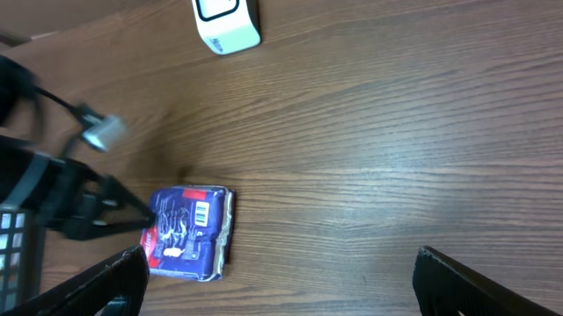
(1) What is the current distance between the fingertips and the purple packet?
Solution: roughly 34.5 centimetres
